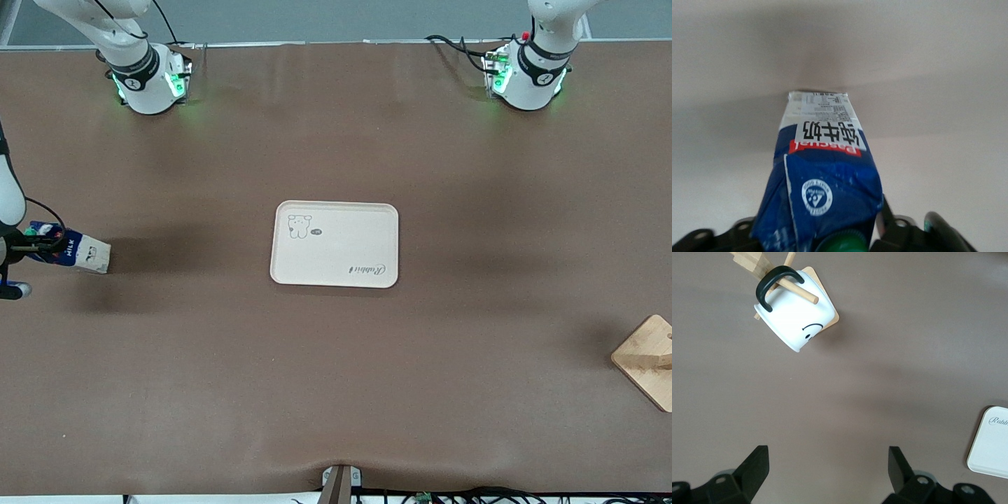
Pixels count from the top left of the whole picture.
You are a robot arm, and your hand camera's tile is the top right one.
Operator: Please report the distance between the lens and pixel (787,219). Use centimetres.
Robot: approx. 10.1 centimetres
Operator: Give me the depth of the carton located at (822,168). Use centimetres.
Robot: approx. 12.7 centimetres
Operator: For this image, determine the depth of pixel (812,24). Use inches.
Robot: approx. 8.7 inches
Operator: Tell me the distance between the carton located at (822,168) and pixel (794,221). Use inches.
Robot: approx. 1.4 inches
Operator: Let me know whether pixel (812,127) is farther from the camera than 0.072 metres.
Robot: yes
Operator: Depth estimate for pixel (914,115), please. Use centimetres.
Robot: approx. 28.8 centimetres
